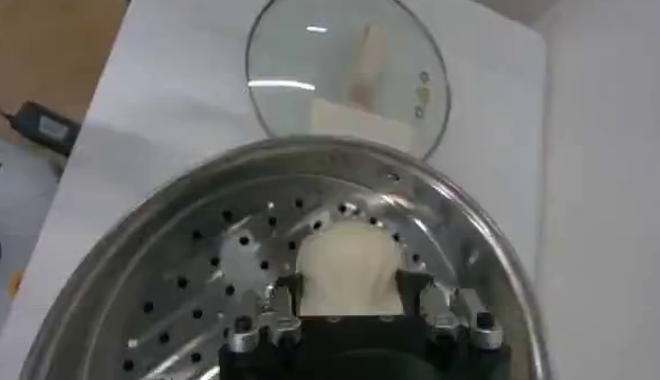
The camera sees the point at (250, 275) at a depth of 25.9 centimeters.
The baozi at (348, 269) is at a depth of 19.4 centimeters.
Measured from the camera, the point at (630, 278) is 39.6 centimeters away.
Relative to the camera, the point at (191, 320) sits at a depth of 24.2 centimeters.
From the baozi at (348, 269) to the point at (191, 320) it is 12.2 centimeters.
